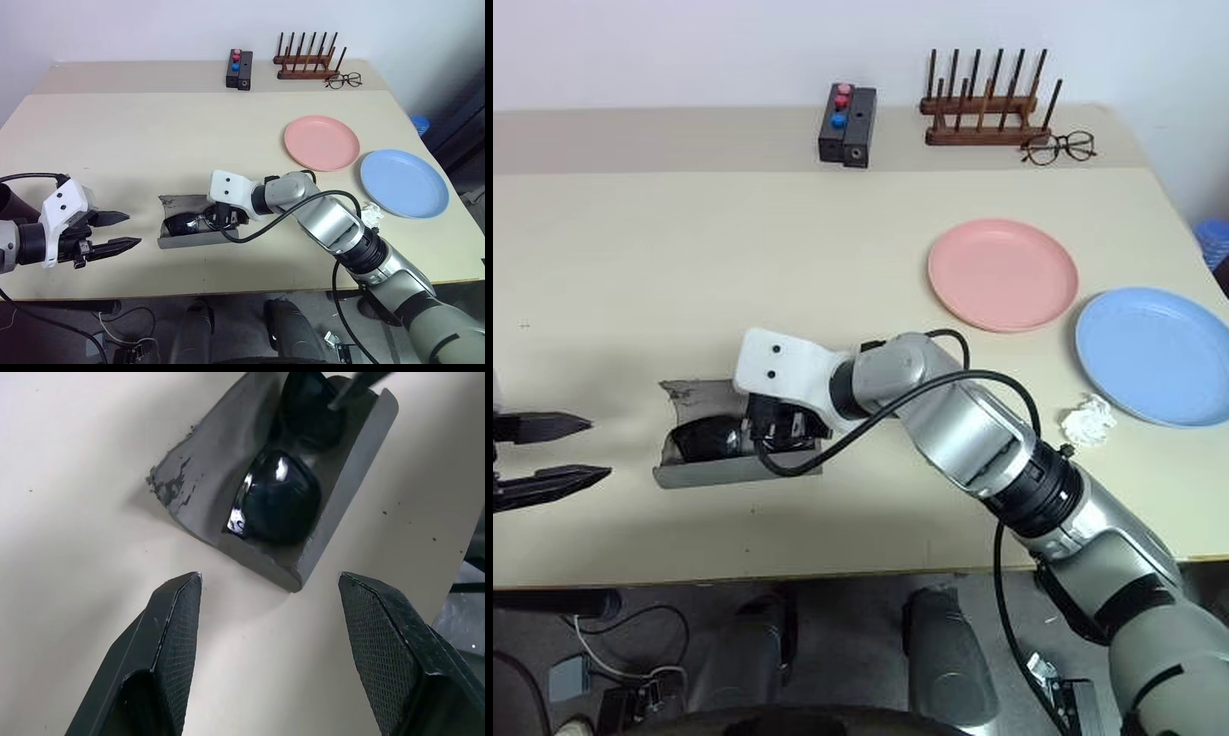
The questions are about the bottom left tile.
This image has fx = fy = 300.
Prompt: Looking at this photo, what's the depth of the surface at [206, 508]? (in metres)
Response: The camera is 0.183 metres from the surface at [206, 508].

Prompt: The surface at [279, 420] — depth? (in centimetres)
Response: I'd estimate 19.5 centimetres.

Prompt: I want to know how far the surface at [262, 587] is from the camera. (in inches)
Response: The surface at [262, 587] sits about 7.1 inches away.

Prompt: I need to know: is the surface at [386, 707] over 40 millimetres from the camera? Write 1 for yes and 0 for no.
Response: 1

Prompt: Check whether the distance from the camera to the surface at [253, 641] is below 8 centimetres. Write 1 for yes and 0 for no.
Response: 0

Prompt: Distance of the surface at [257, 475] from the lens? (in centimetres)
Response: 16.0 centimetres from the camera.

